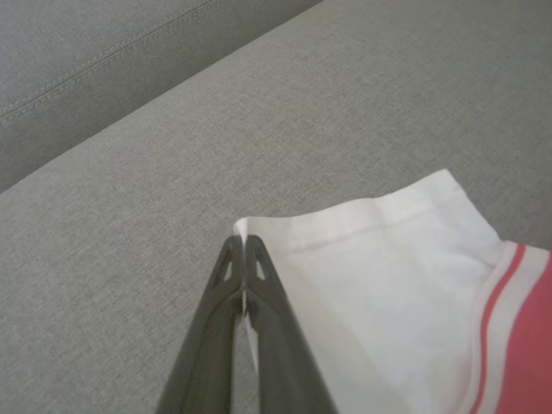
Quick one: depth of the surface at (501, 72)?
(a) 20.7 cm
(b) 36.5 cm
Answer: a
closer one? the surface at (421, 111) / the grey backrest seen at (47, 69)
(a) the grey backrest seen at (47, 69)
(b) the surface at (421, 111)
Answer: b
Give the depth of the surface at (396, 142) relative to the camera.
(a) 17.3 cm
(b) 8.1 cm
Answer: a
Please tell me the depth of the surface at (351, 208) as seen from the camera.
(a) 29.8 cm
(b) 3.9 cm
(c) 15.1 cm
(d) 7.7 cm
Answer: c
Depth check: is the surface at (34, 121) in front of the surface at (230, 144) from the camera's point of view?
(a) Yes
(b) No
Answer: b
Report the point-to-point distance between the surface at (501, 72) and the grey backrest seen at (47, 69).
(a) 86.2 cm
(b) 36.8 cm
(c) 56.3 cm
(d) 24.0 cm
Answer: b
